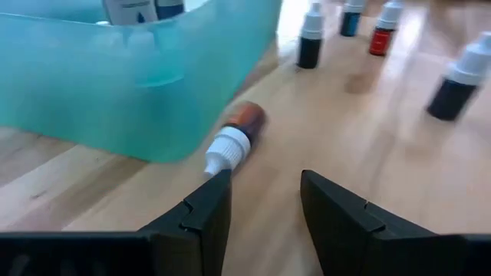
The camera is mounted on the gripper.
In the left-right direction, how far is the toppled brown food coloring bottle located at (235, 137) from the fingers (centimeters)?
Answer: Left: 1.6 centimeters.
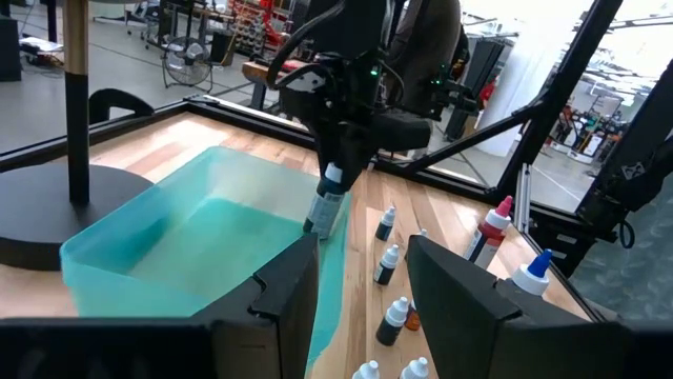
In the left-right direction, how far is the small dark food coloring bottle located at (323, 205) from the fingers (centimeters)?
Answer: Left: 3.0 centimeters.
